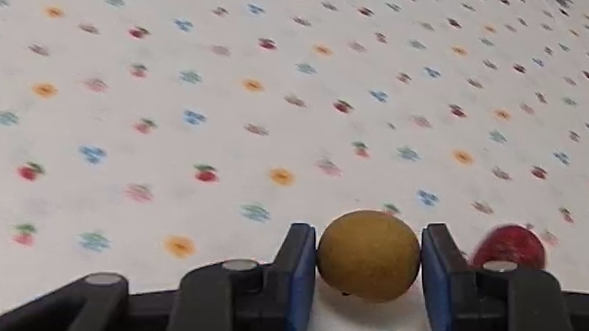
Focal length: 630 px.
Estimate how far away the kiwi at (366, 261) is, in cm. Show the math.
Real size ≈ 2.2 cm
Opposite edges: (355, 295), (383, 213)
Apparent size = √((383 - 355)² + (295 - 213)²) = 87 px
Distance = focal length × real size / apparent size = 630 × 2.2 / 87 = 15.9 cm
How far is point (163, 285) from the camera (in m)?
0.16
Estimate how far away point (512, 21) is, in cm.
38.2
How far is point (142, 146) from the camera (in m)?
0.19
